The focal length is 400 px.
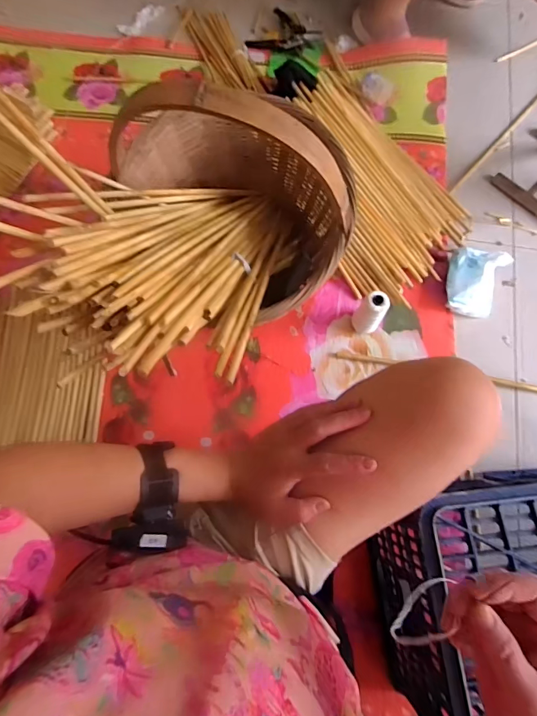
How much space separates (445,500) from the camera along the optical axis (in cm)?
48.8

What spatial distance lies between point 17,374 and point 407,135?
1.063m

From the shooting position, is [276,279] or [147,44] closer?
[276,279]

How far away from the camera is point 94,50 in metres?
1.081

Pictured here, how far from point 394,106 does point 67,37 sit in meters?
0.911

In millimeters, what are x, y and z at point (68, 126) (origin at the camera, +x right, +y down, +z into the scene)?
(-504, -585, 998)

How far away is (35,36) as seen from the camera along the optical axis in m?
1.088

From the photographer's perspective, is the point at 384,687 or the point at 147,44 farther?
the point at 147,44

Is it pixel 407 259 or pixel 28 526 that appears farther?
pixel 407 259

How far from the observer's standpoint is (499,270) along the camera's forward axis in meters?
0.902

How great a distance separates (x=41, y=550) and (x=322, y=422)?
0.797ft

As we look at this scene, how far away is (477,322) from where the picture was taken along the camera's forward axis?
0.868 metres

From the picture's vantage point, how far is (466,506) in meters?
0.486

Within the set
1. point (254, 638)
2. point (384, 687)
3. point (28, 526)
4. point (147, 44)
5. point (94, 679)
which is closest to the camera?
point (94, 679)

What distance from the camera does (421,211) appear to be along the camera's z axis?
0.881 metres

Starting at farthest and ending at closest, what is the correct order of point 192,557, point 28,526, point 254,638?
point 192,557
point 254,638
point 28,526

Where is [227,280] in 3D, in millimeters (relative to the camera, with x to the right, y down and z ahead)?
(-65, -122, 620)

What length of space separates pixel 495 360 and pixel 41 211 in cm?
88.3

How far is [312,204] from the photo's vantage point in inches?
32.41

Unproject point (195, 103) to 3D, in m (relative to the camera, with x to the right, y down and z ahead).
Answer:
(-0.083, -0.291, 0.451)

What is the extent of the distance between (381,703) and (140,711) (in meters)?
0.696

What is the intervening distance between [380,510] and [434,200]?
77.1 cm

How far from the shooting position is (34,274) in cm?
46.2
